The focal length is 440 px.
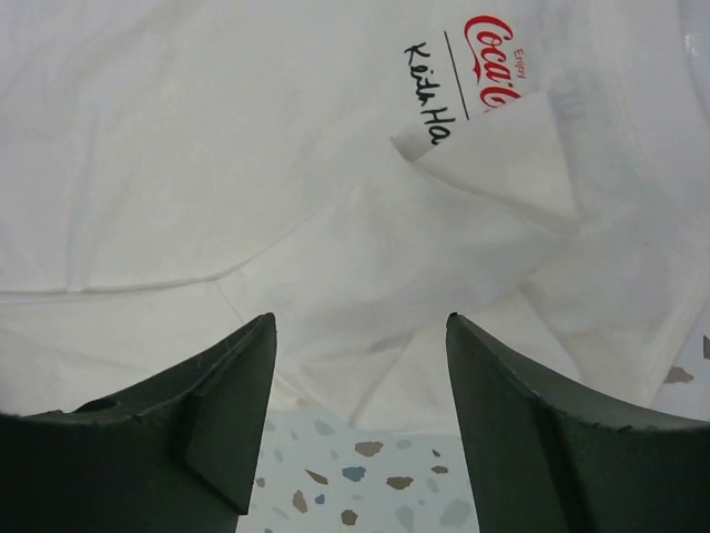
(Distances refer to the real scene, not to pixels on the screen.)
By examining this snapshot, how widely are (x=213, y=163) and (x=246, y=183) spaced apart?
0.02 meters

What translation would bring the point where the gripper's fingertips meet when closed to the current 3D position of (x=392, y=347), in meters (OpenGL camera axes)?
(0.018, -0.025, -0.108)

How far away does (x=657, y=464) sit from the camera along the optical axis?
0.05 metres

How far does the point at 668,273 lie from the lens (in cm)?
19.8

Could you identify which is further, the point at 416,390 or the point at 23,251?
the point at 23,251

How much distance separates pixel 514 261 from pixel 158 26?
23.4 centimetres

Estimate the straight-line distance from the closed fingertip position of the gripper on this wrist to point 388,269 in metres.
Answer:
0.10

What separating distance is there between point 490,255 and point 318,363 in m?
0.13

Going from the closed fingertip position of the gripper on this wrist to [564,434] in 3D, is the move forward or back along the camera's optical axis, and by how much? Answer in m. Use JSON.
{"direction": "back", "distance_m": 0.087}

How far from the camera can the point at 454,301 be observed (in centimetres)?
23.6

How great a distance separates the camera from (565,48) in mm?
184

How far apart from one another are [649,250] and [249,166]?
0.21 metres

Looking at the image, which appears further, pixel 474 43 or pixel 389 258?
pixel 389 258

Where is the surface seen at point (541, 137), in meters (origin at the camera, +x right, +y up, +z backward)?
(0.081, 0.062, -0.198)

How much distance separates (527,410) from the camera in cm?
7.6

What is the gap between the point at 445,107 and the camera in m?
0.21

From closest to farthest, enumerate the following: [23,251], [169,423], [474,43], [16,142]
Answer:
[169,423], [474,43], [16,142], [23,251]

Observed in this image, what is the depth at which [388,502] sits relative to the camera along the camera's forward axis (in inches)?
11.67

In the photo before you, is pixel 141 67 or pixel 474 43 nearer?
pixel 474 43

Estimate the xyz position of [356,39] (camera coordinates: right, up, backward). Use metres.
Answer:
(-0.004, 0.113, -0.210)

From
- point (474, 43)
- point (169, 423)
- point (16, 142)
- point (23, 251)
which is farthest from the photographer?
point (23, 251)

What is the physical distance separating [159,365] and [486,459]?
29.3 cm

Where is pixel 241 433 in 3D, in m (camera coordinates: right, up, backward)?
(-0.030, -0.040, -0.108)

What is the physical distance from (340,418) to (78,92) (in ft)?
0.88

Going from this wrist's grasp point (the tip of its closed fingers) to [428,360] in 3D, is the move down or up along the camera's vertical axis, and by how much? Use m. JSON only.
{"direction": "down", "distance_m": 0.032}

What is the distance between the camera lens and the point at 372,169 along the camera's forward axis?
0.748 feet

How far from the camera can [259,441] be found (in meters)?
0.12
